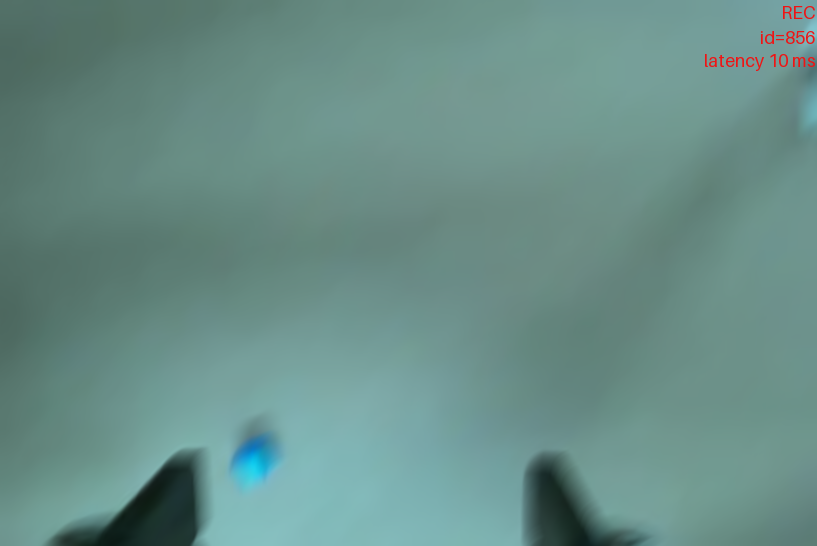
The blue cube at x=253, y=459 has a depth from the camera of 15.2 inches.
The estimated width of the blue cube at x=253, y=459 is 1.0 inches.
